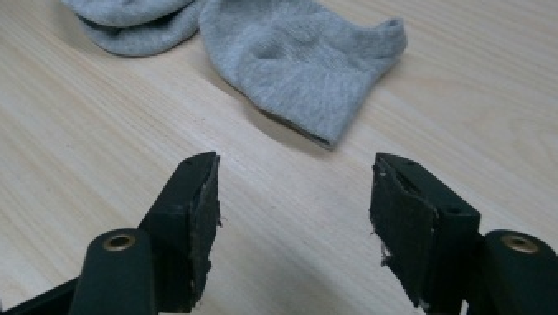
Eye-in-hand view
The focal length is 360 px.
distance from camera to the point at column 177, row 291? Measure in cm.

7.1 centimeters.

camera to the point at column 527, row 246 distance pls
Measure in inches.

2.6 inches.

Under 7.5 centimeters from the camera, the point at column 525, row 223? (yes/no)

No.

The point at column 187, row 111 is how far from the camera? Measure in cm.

16.9 centimeters.

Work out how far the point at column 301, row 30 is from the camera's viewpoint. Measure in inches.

7.2 inches.

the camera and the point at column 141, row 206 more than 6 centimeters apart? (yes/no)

Yes.

